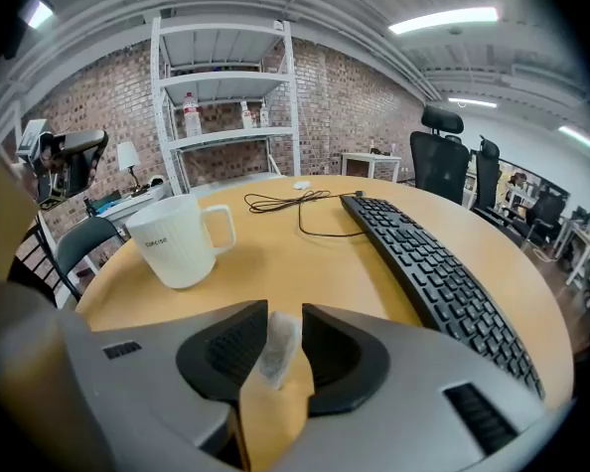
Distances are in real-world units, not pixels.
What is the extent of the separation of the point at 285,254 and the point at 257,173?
1596mm

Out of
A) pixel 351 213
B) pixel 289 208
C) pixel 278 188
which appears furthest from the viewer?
pixel 278 188

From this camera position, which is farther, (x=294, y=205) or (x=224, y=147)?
(x=224, y=147)

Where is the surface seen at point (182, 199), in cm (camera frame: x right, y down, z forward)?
(-15.2, -4.9, 17.0)

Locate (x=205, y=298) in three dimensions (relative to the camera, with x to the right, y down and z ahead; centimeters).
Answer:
(-10.2, 7.3, 15.0)

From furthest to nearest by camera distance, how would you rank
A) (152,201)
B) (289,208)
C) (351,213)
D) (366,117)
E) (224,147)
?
(366,117)
(224,147)
(152,201)
(289,208)
(351,213)

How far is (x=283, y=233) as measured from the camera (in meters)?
0.260

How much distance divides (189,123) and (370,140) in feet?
8.313

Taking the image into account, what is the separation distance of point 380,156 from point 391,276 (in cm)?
224.0

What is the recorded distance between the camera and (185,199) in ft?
0.557

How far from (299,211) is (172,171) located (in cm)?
92.4

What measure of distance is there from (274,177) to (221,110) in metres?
0.858

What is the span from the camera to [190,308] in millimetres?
138

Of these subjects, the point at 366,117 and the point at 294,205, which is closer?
the point at 294,205

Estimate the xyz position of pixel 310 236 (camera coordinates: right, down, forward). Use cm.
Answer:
(2.5, 0.2, 24.5)

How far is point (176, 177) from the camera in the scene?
2.459 feet

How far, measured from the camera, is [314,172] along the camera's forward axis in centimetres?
191.2

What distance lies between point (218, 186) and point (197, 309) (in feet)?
4.275

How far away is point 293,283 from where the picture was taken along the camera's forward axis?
167 mm

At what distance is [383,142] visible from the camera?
222.7cm

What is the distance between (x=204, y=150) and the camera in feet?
3.959

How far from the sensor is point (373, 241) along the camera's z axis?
203 millimetres

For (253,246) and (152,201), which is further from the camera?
(152,201)
